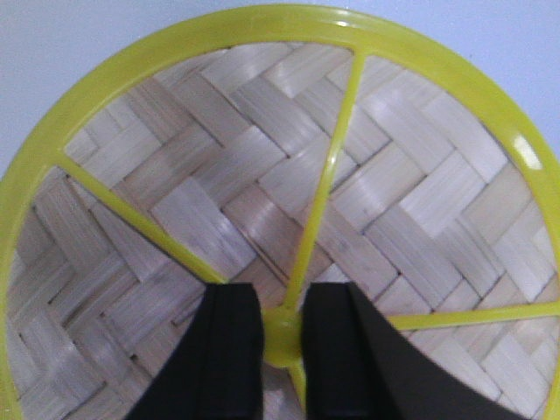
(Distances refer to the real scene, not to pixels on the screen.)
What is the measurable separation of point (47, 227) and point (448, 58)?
155 mm

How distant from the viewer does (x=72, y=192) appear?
0.144 m

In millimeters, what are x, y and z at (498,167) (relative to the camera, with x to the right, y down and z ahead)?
(81, -12, 159)

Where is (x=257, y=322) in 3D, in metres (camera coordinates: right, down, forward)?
(-0.004, 0.028, 0.097)

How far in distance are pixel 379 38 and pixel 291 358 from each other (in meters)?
0.119

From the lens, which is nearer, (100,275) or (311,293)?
(311,293)

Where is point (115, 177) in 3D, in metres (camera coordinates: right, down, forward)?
(-0.054, -0.008, 0.145)

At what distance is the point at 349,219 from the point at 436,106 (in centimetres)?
5.8

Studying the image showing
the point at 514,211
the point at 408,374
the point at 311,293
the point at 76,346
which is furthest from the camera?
the point at 514,211

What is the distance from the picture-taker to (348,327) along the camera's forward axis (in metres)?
0.097

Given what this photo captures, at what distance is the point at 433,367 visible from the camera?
79 mm

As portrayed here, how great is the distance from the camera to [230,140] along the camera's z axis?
14.6cm

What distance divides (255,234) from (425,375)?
72 millimetres

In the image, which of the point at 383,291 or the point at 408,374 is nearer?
the point at 408,374

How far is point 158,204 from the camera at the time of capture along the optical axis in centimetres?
14.1

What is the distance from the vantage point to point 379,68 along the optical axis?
16.1 cm

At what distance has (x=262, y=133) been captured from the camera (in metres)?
0.148

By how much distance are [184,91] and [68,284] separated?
7.4 centimetres

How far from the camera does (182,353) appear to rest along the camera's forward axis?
0.086 meters

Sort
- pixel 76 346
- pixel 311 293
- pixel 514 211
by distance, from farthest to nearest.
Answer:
pixel 514 211 → pixel 76 346 → pixel 311 293

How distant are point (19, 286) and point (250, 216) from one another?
0.261ft

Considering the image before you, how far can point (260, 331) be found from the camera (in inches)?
3.80
